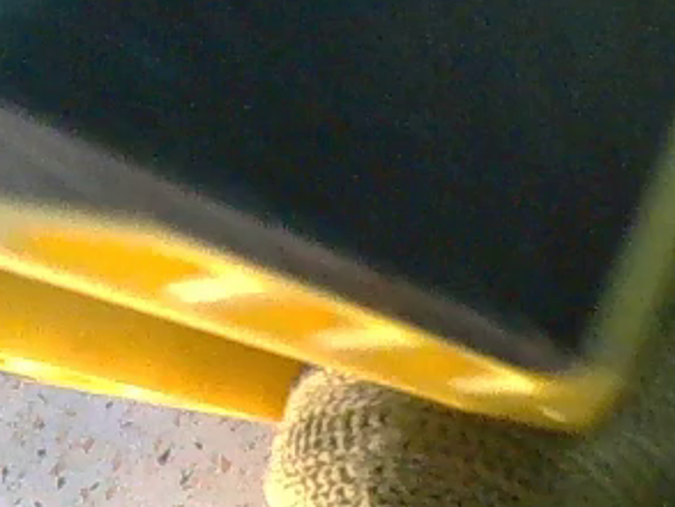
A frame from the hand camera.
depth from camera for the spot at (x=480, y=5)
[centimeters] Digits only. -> 4.2
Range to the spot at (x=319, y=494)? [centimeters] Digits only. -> 7.8
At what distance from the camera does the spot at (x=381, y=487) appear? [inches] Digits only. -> 2.9
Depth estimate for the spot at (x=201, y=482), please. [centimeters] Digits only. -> 14.1
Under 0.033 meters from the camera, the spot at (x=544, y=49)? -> nope
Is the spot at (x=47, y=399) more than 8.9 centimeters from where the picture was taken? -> yep
